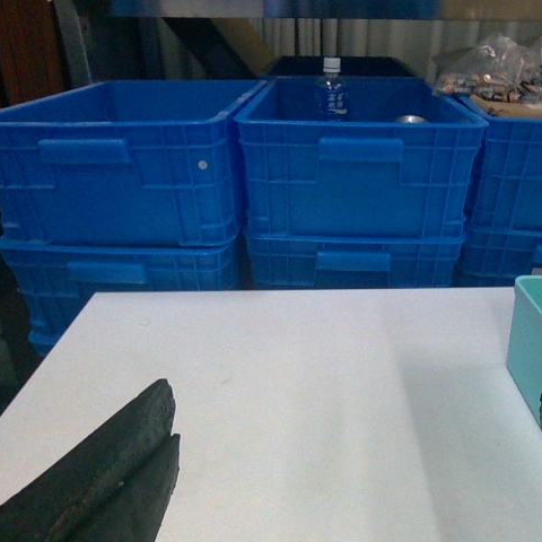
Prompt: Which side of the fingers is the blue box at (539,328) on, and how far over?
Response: 177 mm right.

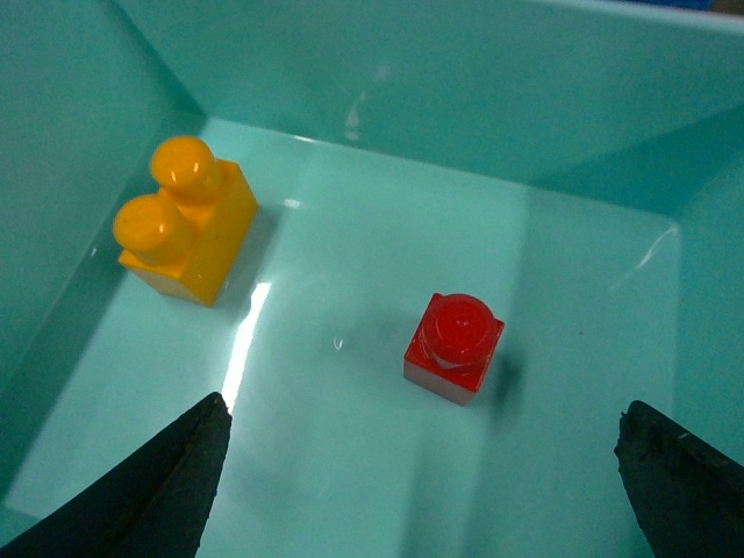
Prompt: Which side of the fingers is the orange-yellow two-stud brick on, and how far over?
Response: 91 mm left.

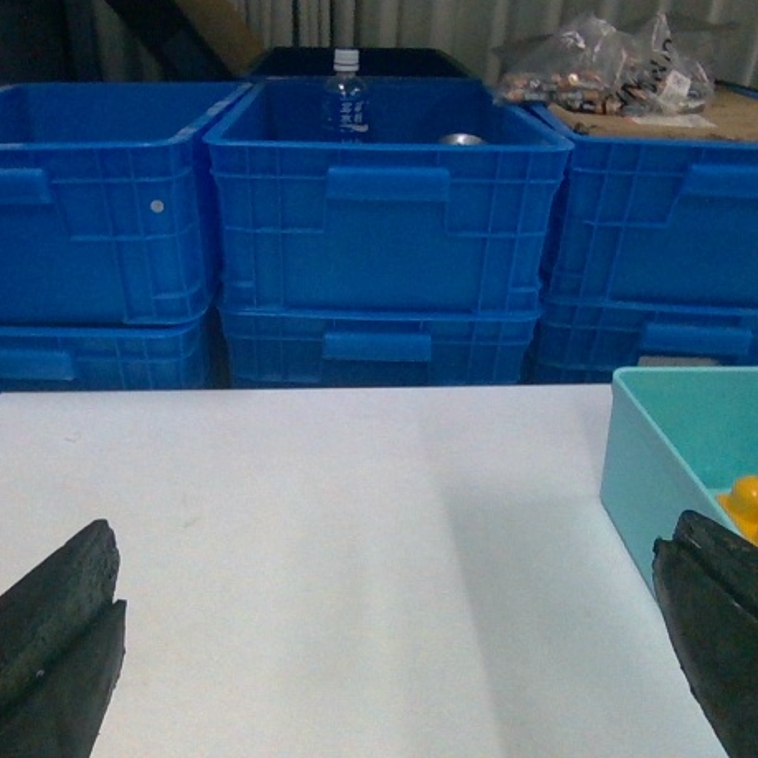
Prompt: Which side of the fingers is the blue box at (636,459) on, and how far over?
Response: 178 mm right.

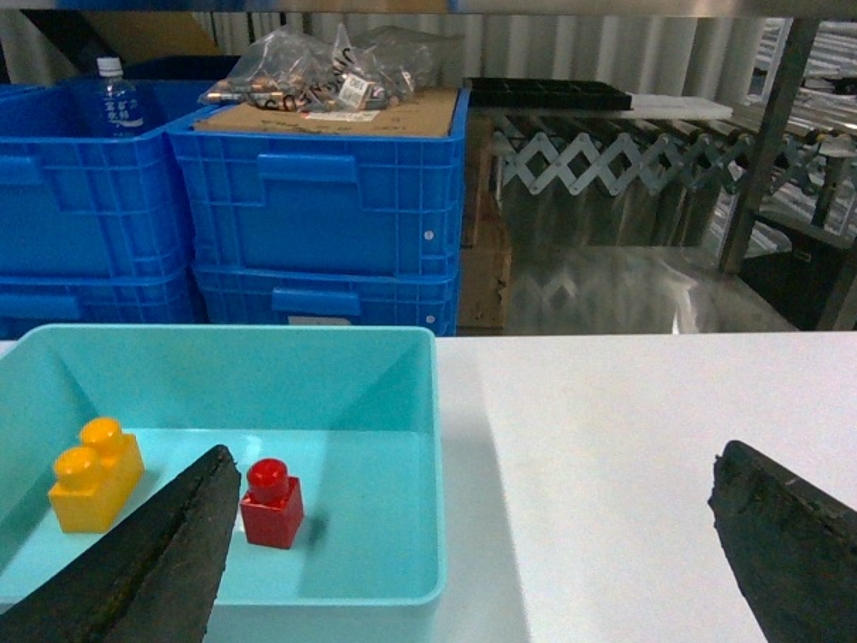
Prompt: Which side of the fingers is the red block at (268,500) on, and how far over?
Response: 107 mm left.

